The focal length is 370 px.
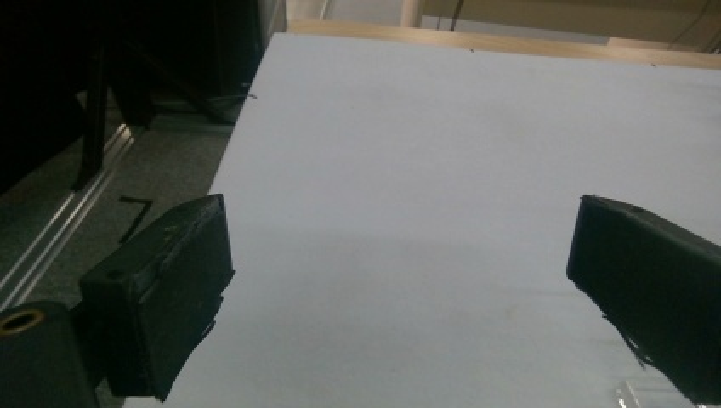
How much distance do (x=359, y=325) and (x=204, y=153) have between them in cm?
120.8

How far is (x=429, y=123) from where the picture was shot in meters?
0.278

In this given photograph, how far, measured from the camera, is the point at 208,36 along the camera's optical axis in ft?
3.759

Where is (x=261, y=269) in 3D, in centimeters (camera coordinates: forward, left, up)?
(17.6, 4.7, -3.1)

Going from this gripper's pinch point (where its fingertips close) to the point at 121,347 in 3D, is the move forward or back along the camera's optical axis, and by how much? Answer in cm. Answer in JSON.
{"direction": "back", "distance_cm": 5.5}

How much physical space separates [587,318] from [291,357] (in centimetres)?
13.8

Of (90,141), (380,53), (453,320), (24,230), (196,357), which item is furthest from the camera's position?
(90,141)

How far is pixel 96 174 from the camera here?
3.648 ft

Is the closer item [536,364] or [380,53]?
[536,364]

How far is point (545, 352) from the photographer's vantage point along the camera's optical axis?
16.0 centimetres

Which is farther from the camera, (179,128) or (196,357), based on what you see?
(179,128)

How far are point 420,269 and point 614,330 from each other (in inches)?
3.67

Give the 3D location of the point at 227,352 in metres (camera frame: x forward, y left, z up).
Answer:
(0.146, 0.053, -0.059)

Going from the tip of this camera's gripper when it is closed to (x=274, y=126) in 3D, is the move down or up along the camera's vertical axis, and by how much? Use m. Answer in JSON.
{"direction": "up", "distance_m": 0.061}

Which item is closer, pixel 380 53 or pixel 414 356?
pixel 414 356

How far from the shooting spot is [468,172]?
24.2cm

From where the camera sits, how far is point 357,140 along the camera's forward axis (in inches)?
10.05

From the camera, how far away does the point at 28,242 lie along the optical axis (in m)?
0.937

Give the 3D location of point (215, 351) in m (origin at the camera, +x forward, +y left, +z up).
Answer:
(0.146, 0.058, -0.059)

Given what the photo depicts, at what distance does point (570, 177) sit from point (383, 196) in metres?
0.132

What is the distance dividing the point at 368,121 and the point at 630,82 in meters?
0.282

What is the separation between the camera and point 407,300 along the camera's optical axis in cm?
17.2

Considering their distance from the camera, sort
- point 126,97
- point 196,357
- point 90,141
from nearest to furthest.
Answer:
point 196,357, point 90,141, point 126,97

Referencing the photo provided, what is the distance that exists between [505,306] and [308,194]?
0.392 feet

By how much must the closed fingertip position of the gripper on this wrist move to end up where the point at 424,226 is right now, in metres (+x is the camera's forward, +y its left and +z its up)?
(0.092, -0.026, -0.005)

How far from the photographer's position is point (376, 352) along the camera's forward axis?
0.501 feet

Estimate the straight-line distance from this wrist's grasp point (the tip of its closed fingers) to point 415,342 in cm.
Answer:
6.9
